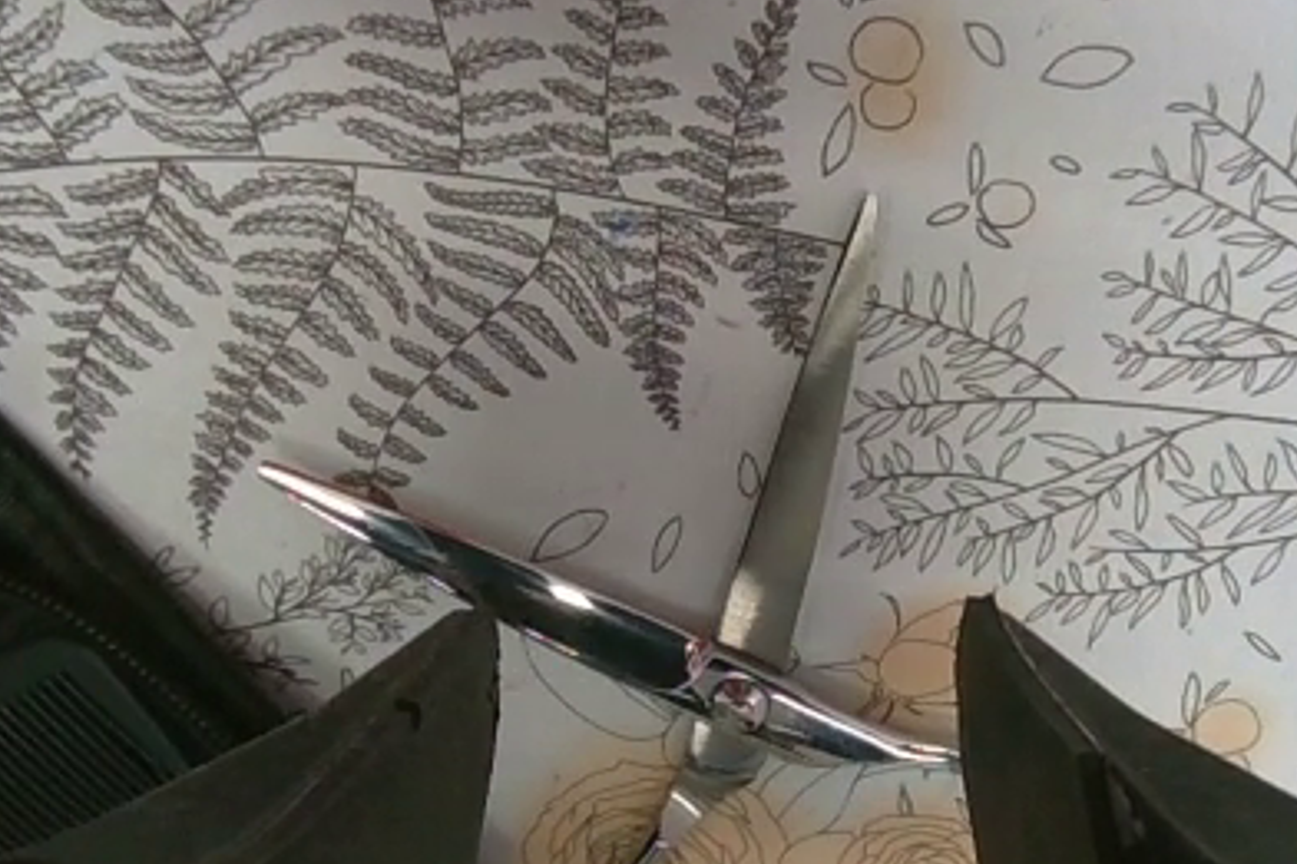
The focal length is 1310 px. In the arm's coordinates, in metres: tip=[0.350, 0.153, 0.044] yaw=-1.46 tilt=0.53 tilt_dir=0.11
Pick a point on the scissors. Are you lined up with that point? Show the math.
Scissors: at (749, 720)
Where the gripper would land: (730, 532)
Offset right in the image ≈ 0.003 m
Offset up in the image ≈ -0.029 m
Image right, in the arm's axes = (cos(yaw), sin(yaw)) = (cos(-1.46), sin(-1.46)) = (0.111, -0.994)
Image up, in the arm's axes = (-sin(yaw), cos(yaw)) = (0.994, 0.111)
Move = offset right × image right + offset up × image up = 0.003 × (0.111, -0.994) + (-0.029) × (0.994, 0.111) = (-0.028, -0.006) m
New position = tip + move = (0.350, 0.153) + (-0.028, -0.006) = (0.322, 0.147) m
Distance to move = √((-0.028)² + (-0.006)²) = 0.029 m
Lined up (within 0.02 m)? 0.029 ≥ 0.02, so no
